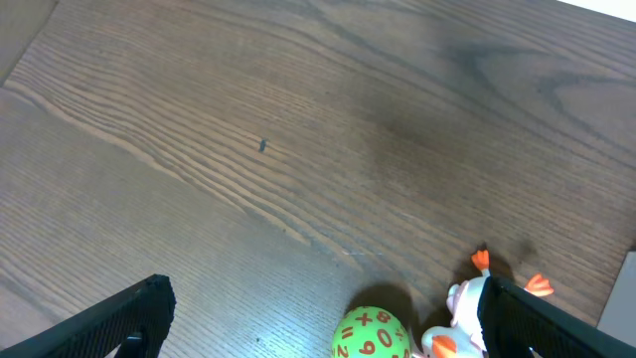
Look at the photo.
> how far away is the spot at (154, 234) from the spot at (23, 30)
A) 166 millimeters
B) 243 millimeters
C) 114 millimeters
D) 355 millimeters
D) 355 millimeters
> Does the spot at (188, 154) sit beyond the 290 millimeters mark from the camera?
A) Yes
B) No
A) Yes
> I'd like the distance from the camera to the spot at (241, 164).
A) 761 millimeters
B) 356 millimeters
C) 1630 millimeters
D) 166 millimeters
B) 356 millimeters
> How far does the camera sit from the spot at (92, 225)?
A) 363 millimeters
B) 589 millimeters
C) 223 millimeters
A) 363 millimeters
> What depth does the camera see the spot at (154, 234) at?
A) 351 millimeters
B) 162 millimeters
C) 761 millimeters
A) 351 millimeters
> Next, the distance between the spot at (188, 154) and the spot at (548, 167).
A) 378 millimeters
B) 532 millimeters
A) 378 millimeters
> Estimate the camera's range to the spot at (548, 167).
A) 314 millimeters
B) 84 millimeters
C) 163 millimeters
A) 314 millimeters
